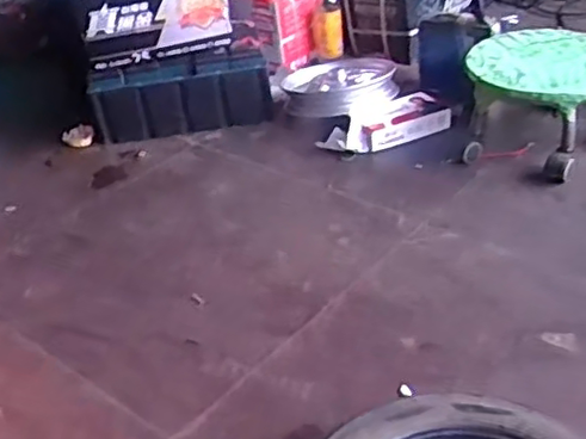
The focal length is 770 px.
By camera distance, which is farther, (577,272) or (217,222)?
(217,222)

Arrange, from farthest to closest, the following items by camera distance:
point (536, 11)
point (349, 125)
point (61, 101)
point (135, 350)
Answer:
point (536, 11) → point (61, 101) → point (349, 125) → point (135, 350)

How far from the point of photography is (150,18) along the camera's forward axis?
1615 mm

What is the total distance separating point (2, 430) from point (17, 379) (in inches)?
3.73

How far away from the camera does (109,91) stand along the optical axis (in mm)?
1669

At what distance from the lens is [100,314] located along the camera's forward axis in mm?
1230

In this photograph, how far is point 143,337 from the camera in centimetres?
116.7

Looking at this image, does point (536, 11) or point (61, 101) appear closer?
point (61, 101)

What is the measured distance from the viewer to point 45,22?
181.0 cm

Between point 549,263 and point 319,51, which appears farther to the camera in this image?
point 319,51

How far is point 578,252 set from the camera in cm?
125.2

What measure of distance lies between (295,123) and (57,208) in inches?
20.76

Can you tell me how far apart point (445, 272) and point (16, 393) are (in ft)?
2.189

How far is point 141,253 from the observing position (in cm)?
136.1

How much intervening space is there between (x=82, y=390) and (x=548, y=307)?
0.692m

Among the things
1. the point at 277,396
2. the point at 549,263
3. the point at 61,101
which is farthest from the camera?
the point at 61,101

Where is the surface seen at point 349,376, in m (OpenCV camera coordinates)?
(0.077, 0.216, 1.060)

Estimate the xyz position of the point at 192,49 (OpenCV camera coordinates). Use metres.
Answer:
(-0.217, -0.368, 1.677)

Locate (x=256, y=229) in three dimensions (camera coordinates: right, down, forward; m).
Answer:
(-0.066, 0.018, 1.389)

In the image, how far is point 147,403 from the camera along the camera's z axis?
1038 millimetres

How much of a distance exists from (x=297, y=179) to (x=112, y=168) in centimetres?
40.3

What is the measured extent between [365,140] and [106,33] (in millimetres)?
580

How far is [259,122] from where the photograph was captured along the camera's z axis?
1695 mm
